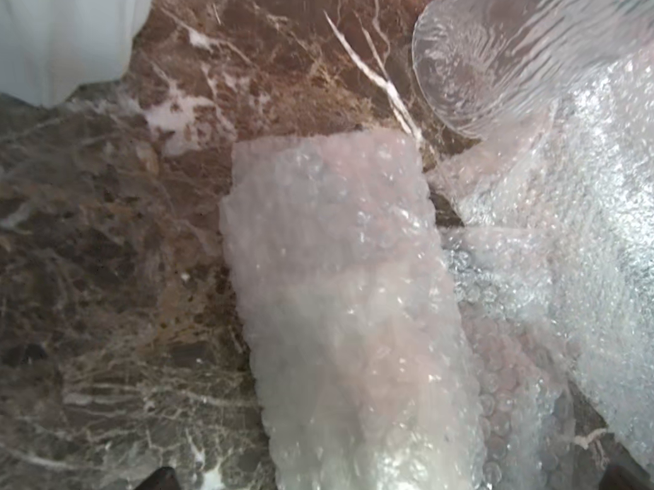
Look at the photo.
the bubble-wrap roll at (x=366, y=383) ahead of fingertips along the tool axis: 39 mm
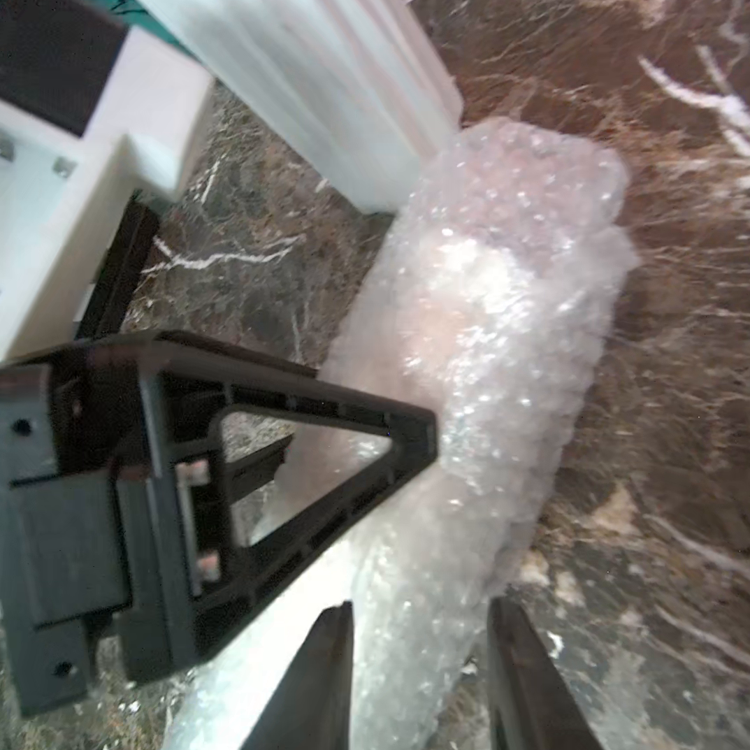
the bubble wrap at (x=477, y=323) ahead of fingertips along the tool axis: 68 mm
